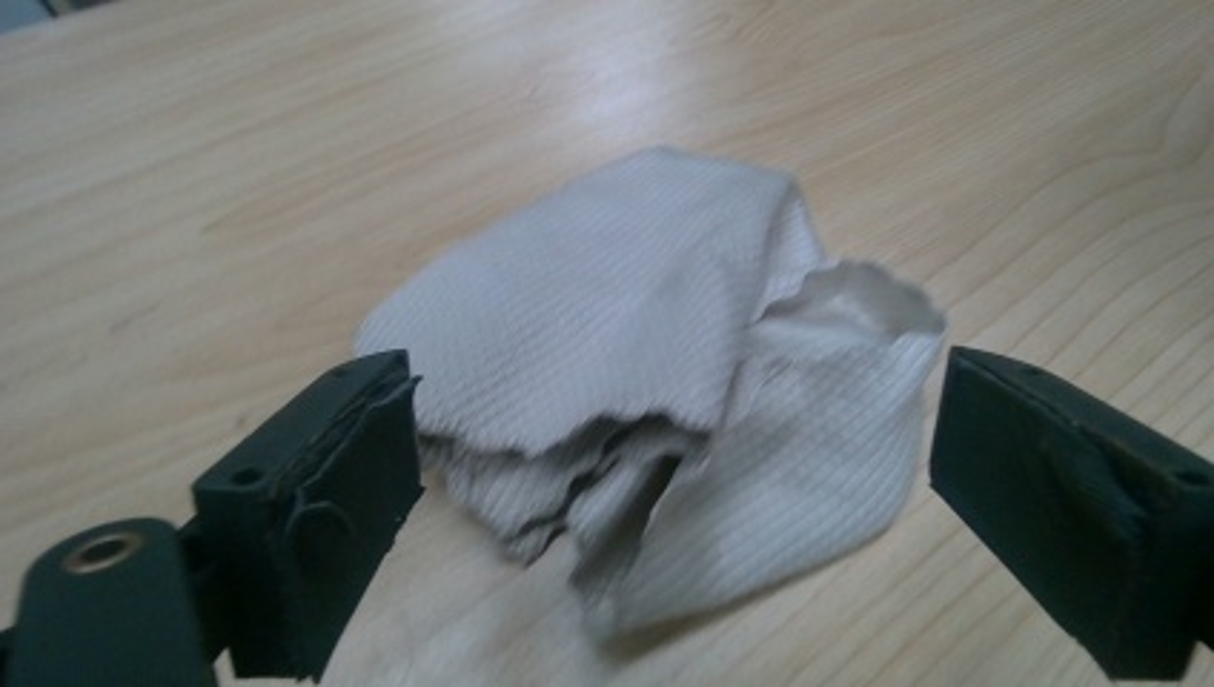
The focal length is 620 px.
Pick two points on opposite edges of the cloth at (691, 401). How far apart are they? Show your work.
Actual span ≈ 12.5 cm
Edge pixels: (560, 189), (797, 574)
Span in pixels = √((797 - 560)² + (574 - 189)²) = 452 px
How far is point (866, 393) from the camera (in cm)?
15.1
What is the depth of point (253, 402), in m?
0.168
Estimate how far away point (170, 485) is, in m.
0.155
